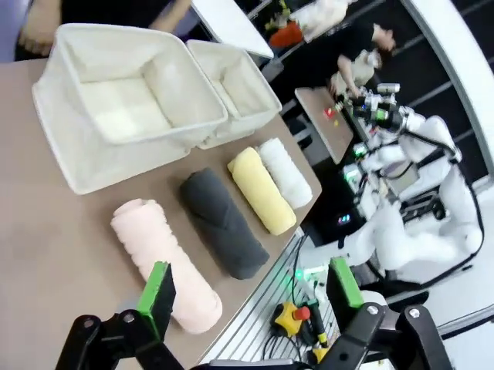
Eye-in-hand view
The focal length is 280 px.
What's the actual width across the dark grey towel at column 217, row 216?
8 cm
What's the span of the dark grey towel at column 217, row 216 along its longest direction?
21 cm
Determine the physical width of the yellow towel at column 252, row 179.
7 cm
The yellow towel at column 252, row 179: how long?
21 cm
What is the depth value of the pink towel at column 141, row 227?
35 cm
